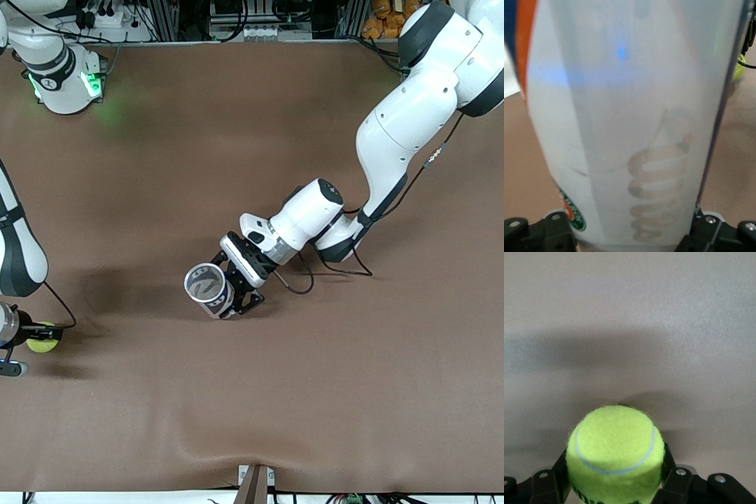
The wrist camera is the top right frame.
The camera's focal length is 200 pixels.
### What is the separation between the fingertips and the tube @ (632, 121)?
12.2 centimeters.

